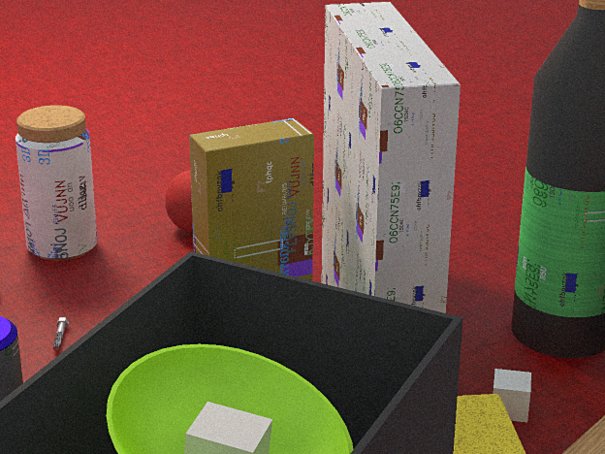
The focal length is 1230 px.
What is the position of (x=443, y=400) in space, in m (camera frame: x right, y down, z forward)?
(0.088, 0.108, 0.775)

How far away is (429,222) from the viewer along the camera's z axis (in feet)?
2.950

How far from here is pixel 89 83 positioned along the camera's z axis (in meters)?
1.674

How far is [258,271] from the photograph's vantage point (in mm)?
831

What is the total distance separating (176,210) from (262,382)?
1.578 ft

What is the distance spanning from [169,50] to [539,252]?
36.09 inches

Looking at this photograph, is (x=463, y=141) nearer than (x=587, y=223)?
No

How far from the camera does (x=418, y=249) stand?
2.978 ft

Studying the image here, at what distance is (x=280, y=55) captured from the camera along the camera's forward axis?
1786 millimetres

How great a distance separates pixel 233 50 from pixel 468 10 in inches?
16.84

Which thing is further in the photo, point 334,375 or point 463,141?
point 463,141

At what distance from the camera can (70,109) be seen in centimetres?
118.9

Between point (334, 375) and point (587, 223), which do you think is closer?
point (334, 375)

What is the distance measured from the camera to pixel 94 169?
1.411 metres

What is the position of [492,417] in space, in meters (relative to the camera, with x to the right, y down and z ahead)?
(0.140, 0.141, 0.916)

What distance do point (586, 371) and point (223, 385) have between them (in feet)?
1.278

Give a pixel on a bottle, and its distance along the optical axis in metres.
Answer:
(579, 182), 0.983 metres

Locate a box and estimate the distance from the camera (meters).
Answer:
[387,157], 0.871 meters

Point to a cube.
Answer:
[514,392]

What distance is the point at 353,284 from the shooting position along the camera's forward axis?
99.6 centimetres
